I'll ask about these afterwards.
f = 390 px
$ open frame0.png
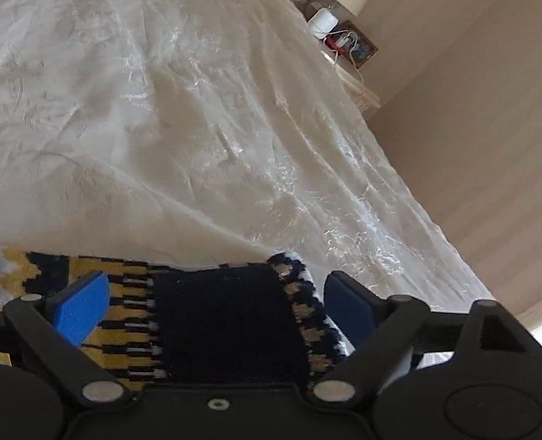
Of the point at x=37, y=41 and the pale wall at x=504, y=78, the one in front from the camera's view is the point at x=37, y=41.
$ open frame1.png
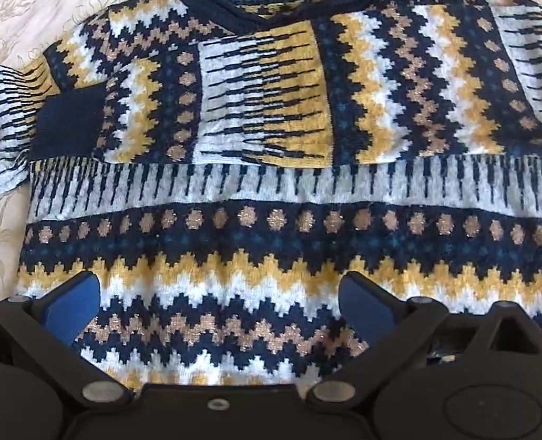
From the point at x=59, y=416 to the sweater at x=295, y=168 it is 0.21 m.
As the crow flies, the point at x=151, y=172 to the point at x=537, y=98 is 0.28 m.
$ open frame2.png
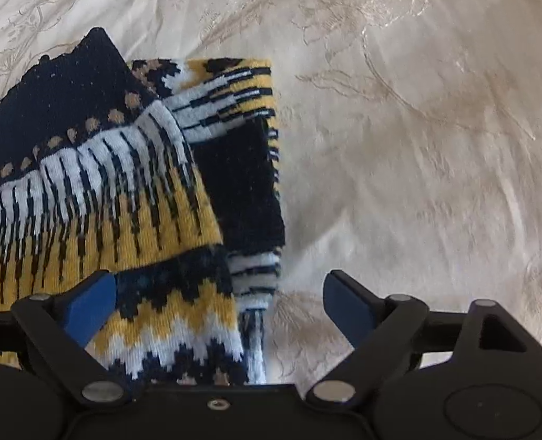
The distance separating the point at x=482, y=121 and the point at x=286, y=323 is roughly 0.13 m.
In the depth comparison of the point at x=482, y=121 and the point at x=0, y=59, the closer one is the point at x=482, y=121.
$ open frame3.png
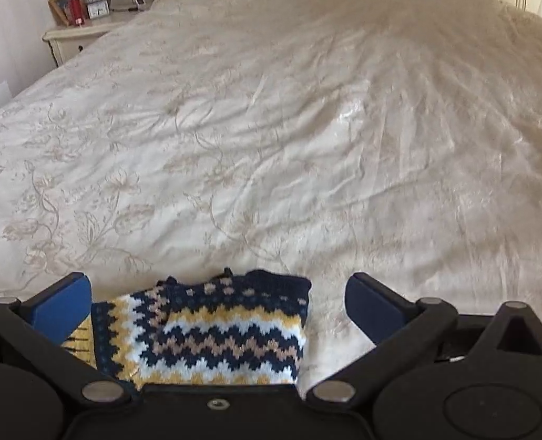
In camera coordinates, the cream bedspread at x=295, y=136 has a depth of 0.59 m.
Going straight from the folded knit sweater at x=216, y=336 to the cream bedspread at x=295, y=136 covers 0.37 m.
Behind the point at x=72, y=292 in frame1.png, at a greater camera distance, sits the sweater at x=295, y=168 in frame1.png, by 0.14 m.
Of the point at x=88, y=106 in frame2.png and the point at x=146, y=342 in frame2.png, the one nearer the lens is the point at x=146, y=342 in frame2.png.
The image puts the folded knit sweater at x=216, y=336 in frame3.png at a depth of 0.31 m.
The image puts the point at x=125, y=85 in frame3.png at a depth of 0.74 m.
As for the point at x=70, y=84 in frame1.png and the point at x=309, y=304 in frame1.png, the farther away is the point at x=70, y=84 in frame1.png.
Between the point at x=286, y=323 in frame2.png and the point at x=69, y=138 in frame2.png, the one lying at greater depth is the point at x=69, y=138 in frame2.png.
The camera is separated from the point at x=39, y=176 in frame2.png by 0.20 m.
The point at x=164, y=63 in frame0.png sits 0.43 m from the camera.
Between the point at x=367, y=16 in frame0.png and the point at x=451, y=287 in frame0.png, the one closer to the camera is the point at x=451, y=287 in frame0.png.
